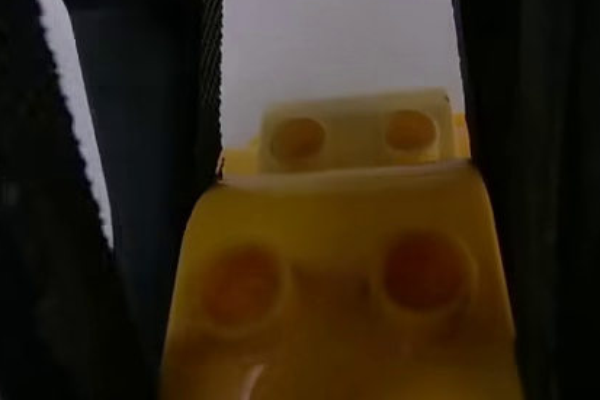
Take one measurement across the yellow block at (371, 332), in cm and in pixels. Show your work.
Physical size ≈ 3.5 cm
Edges: (169, 332), (512, 332)
Apparent size = 512 - 169 = 343 px
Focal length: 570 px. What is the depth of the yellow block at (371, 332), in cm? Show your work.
Distance = focal length × physical size / apparent size = 570 × 3.5 / 343 = 5.8 cm
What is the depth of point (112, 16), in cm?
7.4
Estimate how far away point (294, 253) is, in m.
0.060
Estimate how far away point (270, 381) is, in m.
0.054
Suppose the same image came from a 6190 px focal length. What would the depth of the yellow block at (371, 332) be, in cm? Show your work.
Distance = focal length × physical size / apparent size = 6190 × 3.5 / 343 = 63.2 cm
